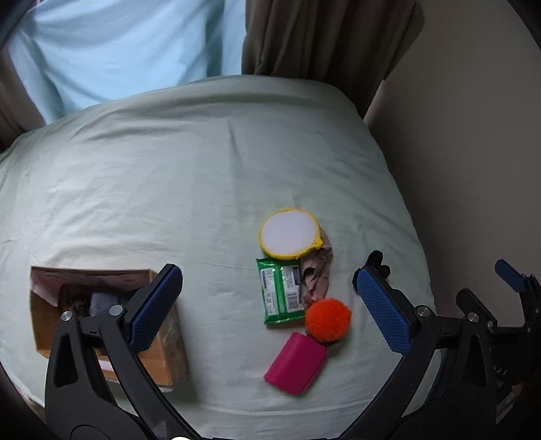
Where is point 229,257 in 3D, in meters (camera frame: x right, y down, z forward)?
(-0.069, 0.073, 0.347)

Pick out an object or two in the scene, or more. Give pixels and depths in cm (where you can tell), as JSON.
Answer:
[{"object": "beige cloth", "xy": [318, 274], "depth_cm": 32.9}, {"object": "orange pom-pom", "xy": [327, 319], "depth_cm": 26.6}, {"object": "green wipes pack", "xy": [281, 290], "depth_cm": 30.9}, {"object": "cardboard box", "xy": [46, 323]}, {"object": "pale green bed sheet", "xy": [169, 190], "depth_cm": 39.4}, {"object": "pink pouch", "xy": [296, 363], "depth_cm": 24.3}]

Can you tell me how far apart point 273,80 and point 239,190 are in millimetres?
420

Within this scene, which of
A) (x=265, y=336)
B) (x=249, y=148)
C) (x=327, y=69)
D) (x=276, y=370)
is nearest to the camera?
(x=276, y=370)

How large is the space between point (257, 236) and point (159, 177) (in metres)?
0.249

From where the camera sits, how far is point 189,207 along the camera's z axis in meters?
0.381

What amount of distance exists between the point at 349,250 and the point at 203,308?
28.5cm

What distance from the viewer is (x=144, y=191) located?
384 millimetres

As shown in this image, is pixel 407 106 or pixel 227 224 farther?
pixel 407 106

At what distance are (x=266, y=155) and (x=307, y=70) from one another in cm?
40.6

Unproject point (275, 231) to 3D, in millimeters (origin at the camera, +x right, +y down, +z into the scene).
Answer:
(10, 29, 362)

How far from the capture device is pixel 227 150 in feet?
1.516

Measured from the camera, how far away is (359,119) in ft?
1.963

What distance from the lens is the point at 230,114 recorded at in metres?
0.511

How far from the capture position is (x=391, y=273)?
0.361m

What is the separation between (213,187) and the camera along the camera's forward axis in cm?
41.0

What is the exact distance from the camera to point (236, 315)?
0.987 ft

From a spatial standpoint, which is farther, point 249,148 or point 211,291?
point 249,148
